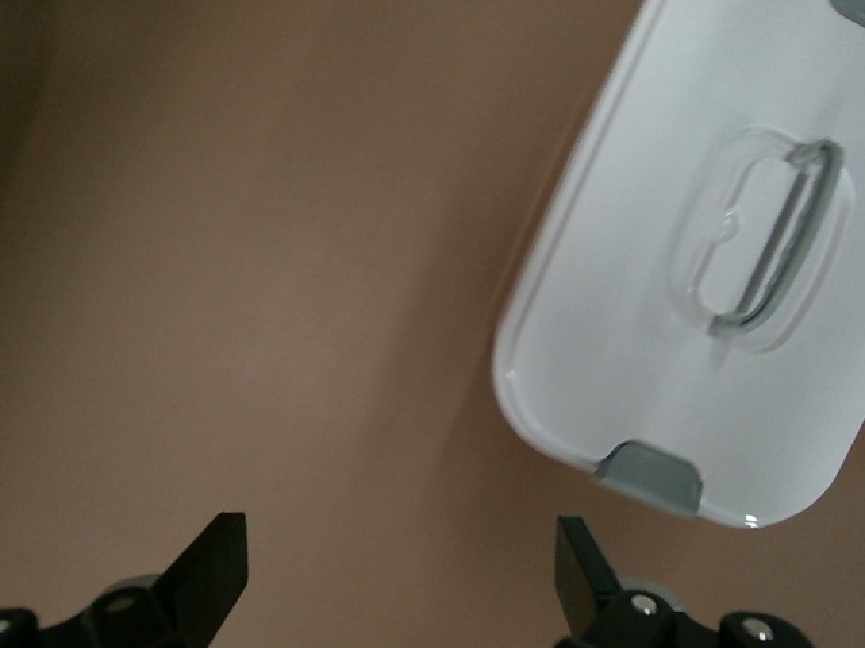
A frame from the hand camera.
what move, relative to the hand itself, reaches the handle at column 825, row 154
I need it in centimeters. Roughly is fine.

24 centimeters right, 15 centimeters up and 16 centimeters forward

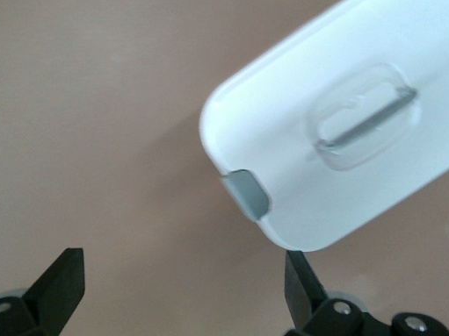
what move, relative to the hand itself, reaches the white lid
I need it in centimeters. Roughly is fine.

18 centimeters right, 6 centimeters up and 23 centimeters forward

